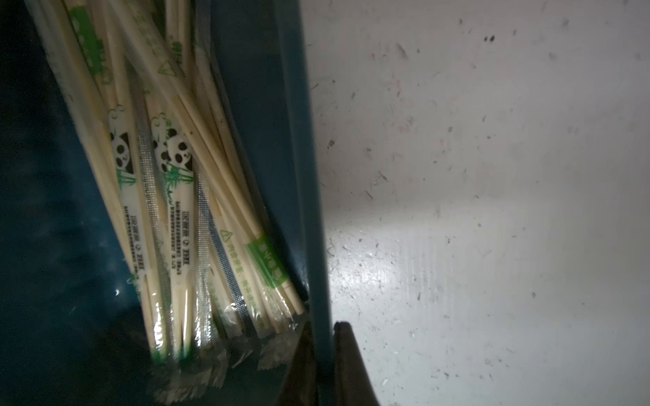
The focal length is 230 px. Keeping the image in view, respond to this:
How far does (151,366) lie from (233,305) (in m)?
0.064

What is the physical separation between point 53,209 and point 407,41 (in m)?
0.211

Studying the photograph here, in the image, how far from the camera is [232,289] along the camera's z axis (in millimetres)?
143

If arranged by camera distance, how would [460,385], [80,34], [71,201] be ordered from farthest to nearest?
1. [460,385]
2. [71,201]
3. [80,34]

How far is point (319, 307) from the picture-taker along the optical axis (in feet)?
0.225

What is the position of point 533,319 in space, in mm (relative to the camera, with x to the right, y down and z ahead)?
(143, 75, 158)

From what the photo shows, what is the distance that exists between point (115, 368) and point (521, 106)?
0.924 ft

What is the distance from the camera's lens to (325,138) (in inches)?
5.26

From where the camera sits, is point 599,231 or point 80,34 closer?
point 80,34

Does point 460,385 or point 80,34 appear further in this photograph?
point 460,385

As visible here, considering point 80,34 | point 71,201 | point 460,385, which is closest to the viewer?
point 80,34

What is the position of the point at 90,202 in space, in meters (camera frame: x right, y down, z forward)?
(-0.137, 0.000, 0.138)

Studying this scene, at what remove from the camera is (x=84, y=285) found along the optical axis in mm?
142

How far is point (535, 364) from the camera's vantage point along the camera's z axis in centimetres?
16.6

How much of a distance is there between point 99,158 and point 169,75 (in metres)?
0.055

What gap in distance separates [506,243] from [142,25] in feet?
0.740

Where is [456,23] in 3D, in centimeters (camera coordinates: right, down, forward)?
(6.9, -8.9, 12.2)

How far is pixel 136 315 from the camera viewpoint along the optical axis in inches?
6.11

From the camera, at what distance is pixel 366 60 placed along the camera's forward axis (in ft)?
0.412

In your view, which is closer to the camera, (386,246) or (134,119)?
(134,119)

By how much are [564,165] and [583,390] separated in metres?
0.161

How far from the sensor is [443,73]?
0.127m

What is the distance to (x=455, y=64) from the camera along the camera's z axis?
12.6cm
